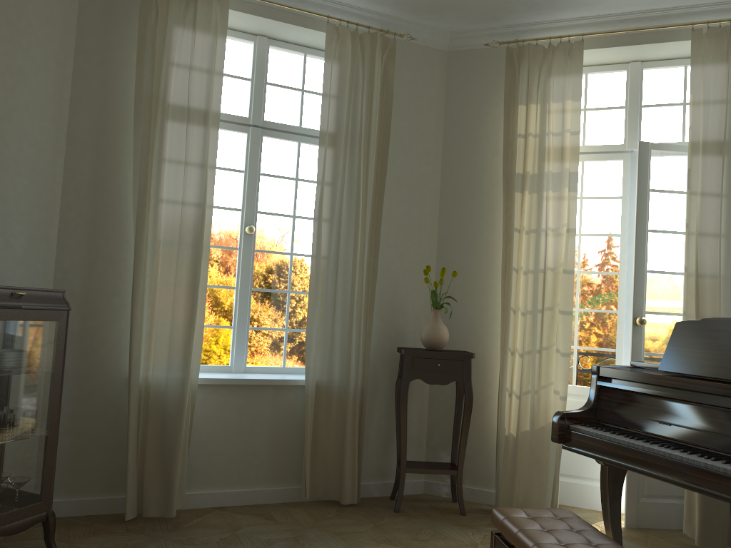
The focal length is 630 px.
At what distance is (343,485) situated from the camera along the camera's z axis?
4.40 meters

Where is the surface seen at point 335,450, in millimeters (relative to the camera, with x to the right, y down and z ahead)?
(-213, 1241, 4446)

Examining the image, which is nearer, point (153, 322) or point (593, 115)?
point (153, 322)

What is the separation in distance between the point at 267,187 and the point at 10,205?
1.76 metres

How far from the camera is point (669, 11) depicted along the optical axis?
14.5 ft

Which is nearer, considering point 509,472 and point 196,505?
point 196,505

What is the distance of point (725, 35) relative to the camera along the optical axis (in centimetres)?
417

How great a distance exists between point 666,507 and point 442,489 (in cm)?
155

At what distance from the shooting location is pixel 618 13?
14.8 feet

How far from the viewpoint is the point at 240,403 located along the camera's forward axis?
4.34 m

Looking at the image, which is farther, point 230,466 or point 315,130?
point 315,130

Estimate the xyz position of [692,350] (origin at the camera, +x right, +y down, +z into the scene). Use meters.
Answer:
(1.53, 0.36, 2.96)

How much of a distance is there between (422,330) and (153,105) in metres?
2.36

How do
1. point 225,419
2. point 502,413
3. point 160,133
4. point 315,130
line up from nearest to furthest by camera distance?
point 160,133
point 225,419
point 502,413
point 315,130

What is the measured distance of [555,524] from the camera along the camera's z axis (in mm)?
2537

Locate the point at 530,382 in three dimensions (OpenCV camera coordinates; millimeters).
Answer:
(1167, 772, 4490)

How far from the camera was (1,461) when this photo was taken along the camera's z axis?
3.01m

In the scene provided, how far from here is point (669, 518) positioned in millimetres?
4362

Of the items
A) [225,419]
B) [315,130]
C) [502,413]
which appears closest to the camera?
[225,419]

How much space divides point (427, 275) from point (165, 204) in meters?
2.04

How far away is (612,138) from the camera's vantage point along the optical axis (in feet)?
16.0

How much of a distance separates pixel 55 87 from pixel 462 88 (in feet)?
9.59

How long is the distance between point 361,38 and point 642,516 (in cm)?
390
